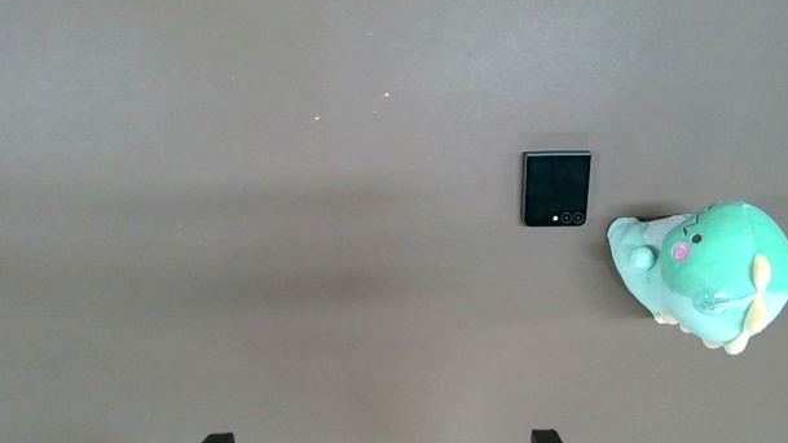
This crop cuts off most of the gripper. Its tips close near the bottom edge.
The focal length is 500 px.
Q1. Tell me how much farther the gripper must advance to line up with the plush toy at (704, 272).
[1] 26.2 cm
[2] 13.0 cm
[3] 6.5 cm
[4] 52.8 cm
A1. 1

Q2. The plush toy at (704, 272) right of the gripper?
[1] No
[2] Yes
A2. 2

